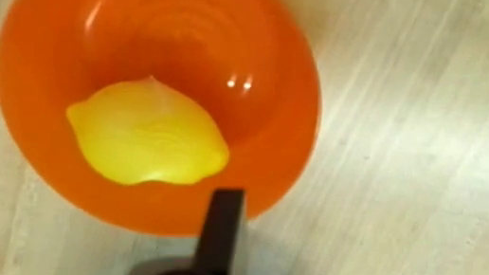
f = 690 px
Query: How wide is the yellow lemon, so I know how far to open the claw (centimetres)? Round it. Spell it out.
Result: Five centimetres.
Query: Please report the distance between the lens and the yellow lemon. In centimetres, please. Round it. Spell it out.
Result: Twenty-six centimetres.
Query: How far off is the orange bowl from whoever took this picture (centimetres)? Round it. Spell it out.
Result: Twenty-eight centimetres.
